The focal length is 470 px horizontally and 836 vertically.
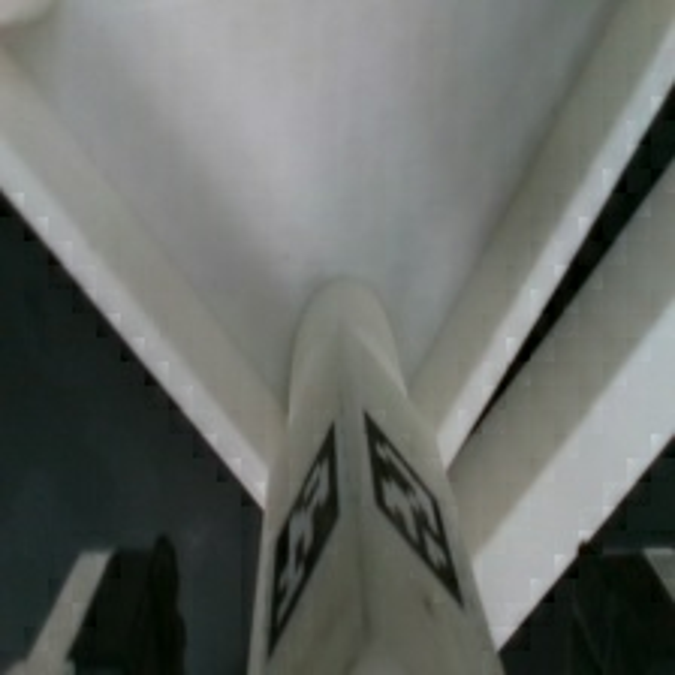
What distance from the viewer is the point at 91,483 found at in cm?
16.1

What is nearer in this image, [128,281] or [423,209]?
[128,281]

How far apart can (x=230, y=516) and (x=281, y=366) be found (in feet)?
0.125

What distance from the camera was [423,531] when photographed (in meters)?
0.086

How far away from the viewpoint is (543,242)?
0.414 ft

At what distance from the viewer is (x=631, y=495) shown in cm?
17.3

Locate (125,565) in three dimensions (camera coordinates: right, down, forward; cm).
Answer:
(-3.5, 2.1, 7.7)

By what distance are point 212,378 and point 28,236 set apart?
0.213 feet

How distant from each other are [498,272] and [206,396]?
0.280 feet

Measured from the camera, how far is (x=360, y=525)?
7.2cm

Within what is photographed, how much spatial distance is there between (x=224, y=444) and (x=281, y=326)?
32 millimetres

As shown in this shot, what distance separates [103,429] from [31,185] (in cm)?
5.8

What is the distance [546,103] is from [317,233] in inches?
2.82

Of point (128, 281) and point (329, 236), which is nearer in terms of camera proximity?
point (128, 281)

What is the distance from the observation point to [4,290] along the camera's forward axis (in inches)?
5.78

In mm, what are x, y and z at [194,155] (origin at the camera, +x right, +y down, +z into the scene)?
(-43, -29, 139)

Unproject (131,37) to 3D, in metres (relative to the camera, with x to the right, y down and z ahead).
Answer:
(-0.058, -0.046, 0.132)

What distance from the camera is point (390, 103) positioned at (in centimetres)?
14.0

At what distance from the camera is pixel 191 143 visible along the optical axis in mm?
139

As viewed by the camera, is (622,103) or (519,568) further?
(519,568)

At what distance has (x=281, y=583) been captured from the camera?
3.39 inches
